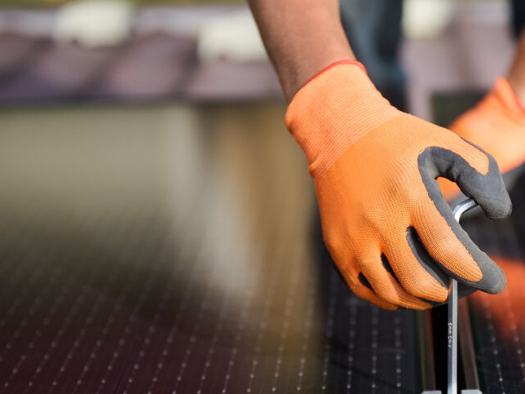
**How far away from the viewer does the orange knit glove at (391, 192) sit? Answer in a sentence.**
That's 0.799 meters.

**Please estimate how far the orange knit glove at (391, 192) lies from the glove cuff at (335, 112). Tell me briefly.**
0.086 meters

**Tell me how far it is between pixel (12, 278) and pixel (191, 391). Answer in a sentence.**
I'd say 0.259 meters.

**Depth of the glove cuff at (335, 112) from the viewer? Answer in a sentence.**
It's about 0.842 meters away.

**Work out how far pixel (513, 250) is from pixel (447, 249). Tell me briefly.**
Roughly 0.245 meters in a straight line.

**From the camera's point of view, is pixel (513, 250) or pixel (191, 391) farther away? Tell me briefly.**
Pixel (513, 250), by depth.

